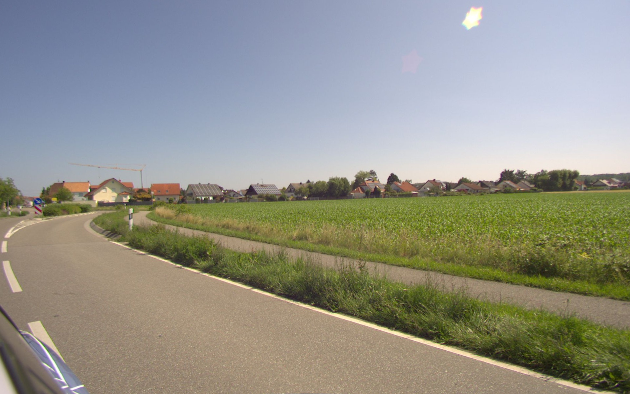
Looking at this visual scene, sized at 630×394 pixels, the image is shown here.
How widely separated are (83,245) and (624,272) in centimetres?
1460

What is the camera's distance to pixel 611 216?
2099 cm

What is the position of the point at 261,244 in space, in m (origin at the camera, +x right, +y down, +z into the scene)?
(-1.74, 1.70, 11.74)

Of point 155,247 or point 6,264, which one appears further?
point 155,247

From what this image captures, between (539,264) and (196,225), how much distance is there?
50.8 feet

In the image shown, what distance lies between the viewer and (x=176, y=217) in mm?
23504

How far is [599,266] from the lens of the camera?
640 centimetres

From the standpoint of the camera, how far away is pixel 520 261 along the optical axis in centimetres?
712

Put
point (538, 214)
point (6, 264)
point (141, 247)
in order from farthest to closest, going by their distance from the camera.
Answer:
point (538, 214) > point (141, 247) > point (6, 264)

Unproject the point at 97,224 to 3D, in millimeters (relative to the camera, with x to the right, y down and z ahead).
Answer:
(-12163, 1581, 18759)

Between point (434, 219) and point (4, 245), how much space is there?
69.7 ft

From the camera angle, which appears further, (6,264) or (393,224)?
(393,224)

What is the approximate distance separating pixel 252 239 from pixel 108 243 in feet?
17.1

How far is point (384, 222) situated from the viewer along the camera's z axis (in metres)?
22.3

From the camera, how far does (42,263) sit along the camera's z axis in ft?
25.5

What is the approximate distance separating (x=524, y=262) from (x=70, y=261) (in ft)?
35.0

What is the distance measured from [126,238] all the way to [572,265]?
45.9 ft

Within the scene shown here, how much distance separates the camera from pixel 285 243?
38.1 ft

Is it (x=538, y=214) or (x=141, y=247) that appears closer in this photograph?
(x=141, y=247)

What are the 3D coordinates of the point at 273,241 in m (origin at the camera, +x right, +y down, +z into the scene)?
(-1.34, 1.64, 12.13)

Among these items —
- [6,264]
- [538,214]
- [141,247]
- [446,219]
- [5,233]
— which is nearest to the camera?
[6,264]

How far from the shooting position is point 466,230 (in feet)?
55.3

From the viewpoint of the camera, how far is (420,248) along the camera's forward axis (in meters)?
9.18
